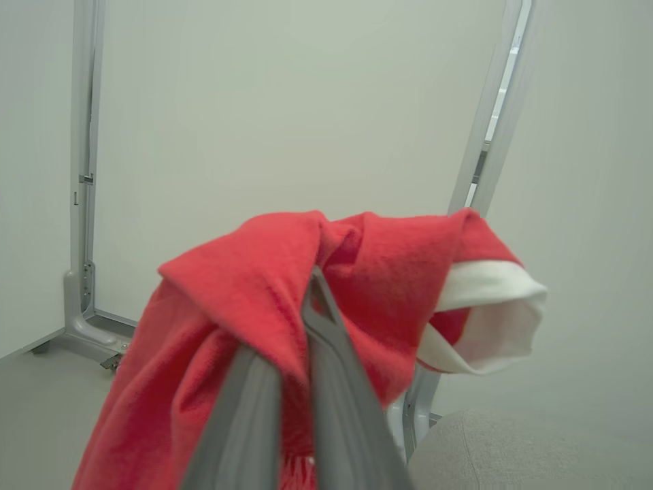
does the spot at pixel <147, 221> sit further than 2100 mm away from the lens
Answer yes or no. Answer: no
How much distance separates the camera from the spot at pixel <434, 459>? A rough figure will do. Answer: Estimated at 483 mm.
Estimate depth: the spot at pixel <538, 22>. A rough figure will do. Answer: Approximately 717 mm.
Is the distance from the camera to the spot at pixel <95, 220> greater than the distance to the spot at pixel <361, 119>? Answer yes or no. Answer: yes
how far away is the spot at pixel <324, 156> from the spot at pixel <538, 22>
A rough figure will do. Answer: It's about 513 mm.
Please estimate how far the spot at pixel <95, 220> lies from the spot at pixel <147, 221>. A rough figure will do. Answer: approx 181 mm
